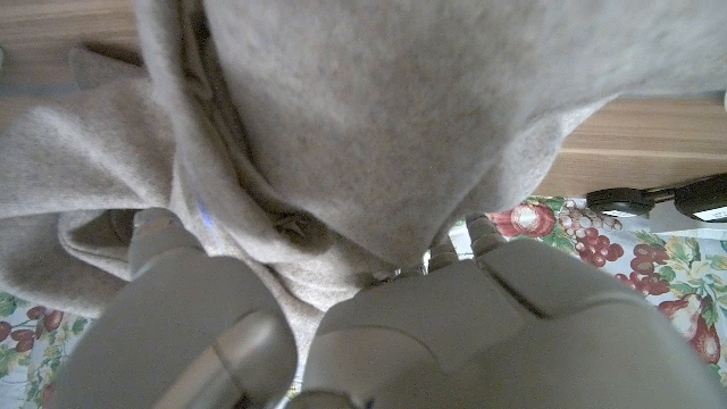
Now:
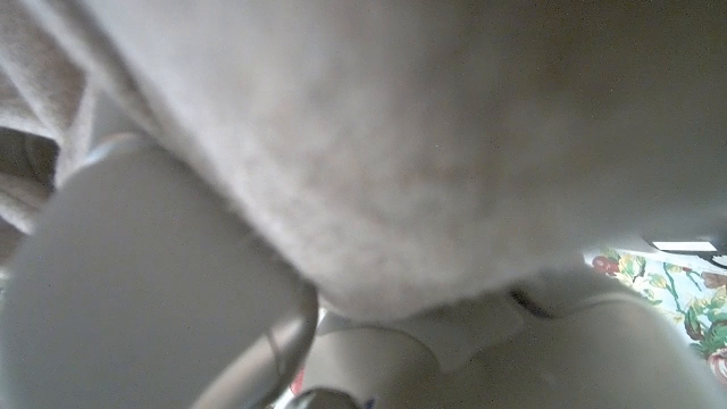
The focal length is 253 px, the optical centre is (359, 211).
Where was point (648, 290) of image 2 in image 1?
[711, 275]
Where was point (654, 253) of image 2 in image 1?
[704, 229]
